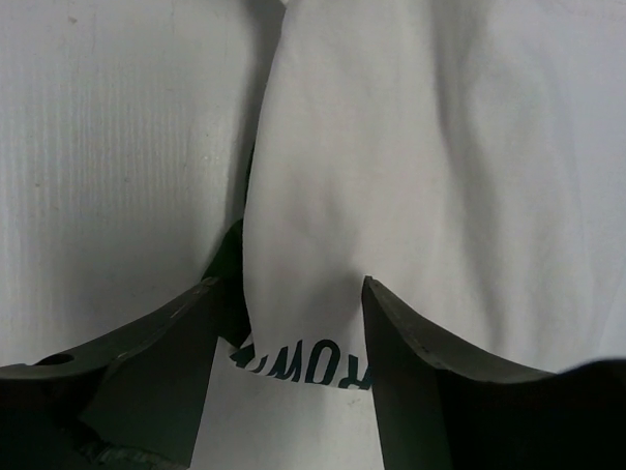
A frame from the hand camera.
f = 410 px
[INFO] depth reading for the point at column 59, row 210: 17 cm
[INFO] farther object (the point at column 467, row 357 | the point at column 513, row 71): the point at column 513, row 71
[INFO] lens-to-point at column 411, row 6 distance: 16 cm
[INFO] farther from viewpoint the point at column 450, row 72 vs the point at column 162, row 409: the point at column 450, row 72
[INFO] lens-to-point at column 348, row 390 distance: 20 cm
